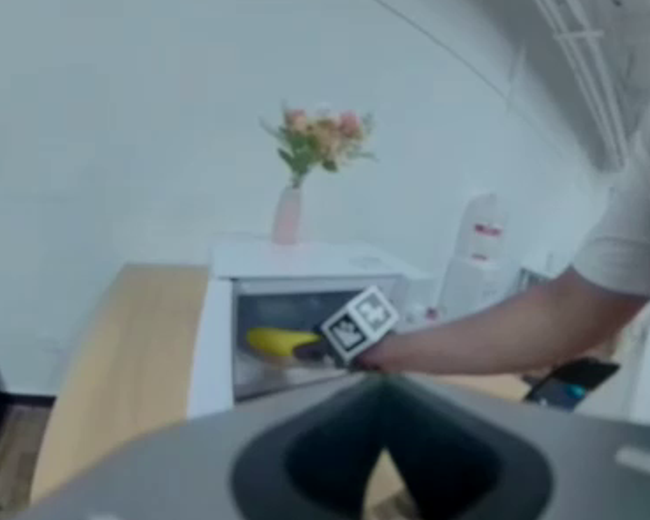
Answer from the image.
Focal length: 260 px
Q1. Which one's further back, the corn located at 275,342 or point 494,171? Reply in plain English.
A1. The more distant is point 494,171.

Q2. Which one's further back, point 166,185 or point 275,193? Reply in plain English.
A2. The more distant is point 275,193.

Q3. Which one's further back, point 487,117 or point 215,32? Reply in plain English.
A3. The more distant is point 487,117.

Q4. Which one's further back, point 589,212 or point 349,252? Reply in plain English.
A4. The more distant is point 589,212.

